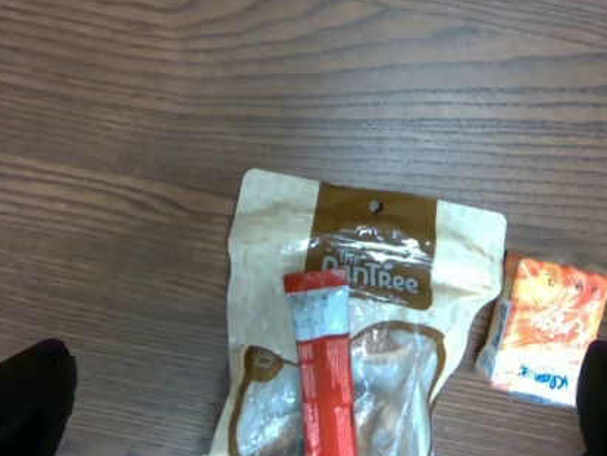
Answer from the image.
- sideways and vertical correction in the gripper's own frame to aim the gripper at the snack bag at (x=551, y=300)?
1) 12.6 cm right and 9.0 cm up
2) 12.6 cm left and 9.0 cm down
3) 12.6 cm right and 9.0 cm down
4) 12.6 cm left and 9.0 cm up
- 3)
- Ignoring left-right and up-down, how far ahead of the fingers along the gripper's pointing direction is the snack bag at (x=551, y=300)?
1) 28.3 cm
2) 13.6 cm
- 2)
